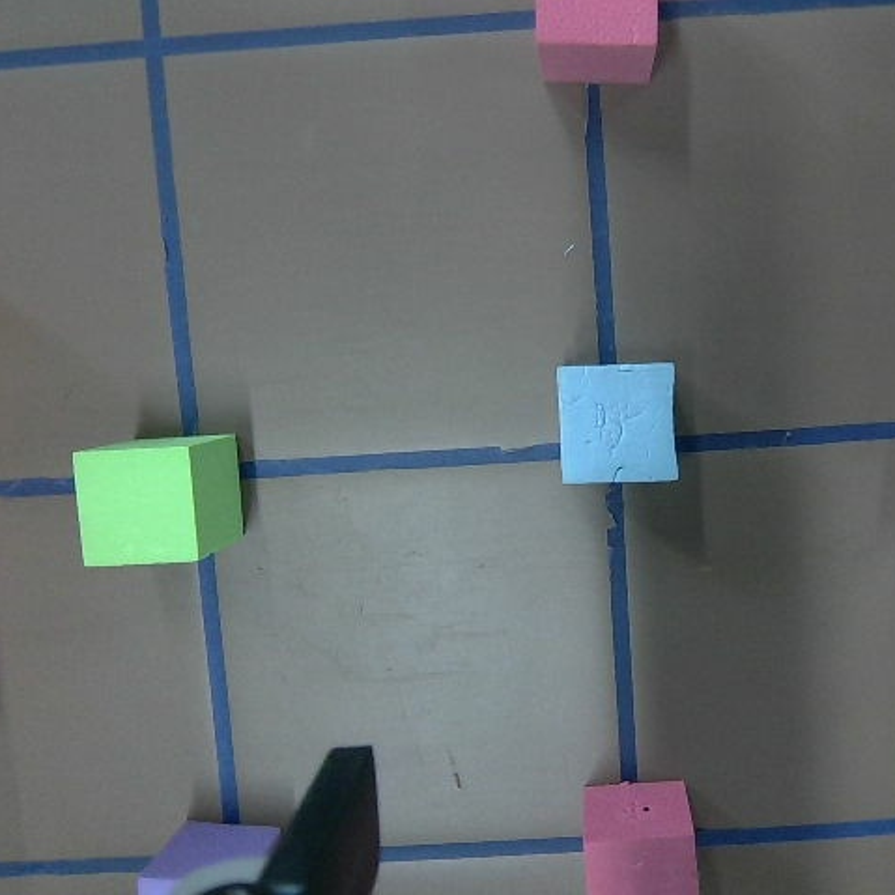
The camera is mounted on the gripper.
Q: lateral offset of the block located at [157, 501] from the end effector's fingertips. (in cm) No need to be exact. left 22 centimetres
What forward distance along the gripper's axis separates the fingertips from the block located at [157, 501]? (in cm) No need to be exact. 28 centimetres
